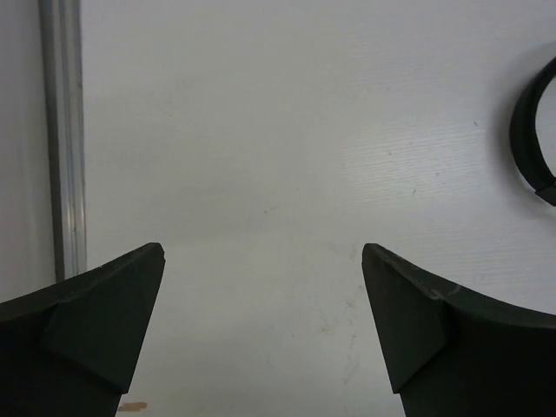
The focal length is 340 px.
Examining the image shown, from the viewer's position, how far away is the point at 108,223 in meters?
0.37

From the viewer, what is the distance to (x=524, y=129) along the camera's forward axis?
1.028ft

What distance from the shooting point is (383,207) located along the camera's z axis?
13.35 inches

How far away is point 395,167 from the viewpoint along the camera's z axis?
342mm

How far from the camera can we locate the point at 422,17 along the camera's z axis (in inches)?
13.91

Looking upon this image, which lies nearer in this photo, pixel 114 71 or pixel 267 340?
pixel 267 340

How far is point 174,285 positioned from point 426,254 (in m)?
0.26

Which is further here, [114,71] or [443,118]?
[114,71]

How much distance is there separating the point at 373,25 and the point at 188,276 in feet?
1.08

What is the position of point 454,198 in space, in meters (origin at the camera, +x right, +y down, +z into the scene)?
(0.172, -0.015, 0.333)

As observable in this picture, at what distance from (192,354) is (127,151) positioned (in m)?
0.23

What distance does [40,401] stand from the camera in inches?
2.96

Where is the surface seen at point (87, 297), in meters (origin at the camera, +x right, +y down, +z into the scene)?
(-0.052, 0.023, 0.091)

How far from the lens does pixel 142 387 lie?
13.56 inches

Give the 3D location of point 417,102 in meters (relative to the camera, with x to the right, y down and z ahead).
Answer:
(0.141, -0.114, 0.346)

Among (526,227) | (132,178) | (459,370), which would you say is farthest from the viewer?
(132,178)

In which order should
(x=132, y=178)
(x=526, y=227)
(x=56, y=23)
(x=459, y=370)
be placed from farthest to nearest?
(x=56, y=23)
(x=132, y=178)
(x=526, y=227)
(x=459, y=370)

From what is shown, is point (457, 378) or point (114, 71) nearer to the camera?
point (457, 378)

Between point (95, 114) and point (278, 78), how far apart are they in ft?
0.69

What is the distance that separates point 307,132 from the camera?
1.163 feet

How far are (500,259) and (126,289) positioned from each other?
337 millimetres

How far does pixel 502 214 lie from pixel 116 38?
455mm

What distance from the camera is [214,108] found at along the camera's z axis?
36.7 centimetres
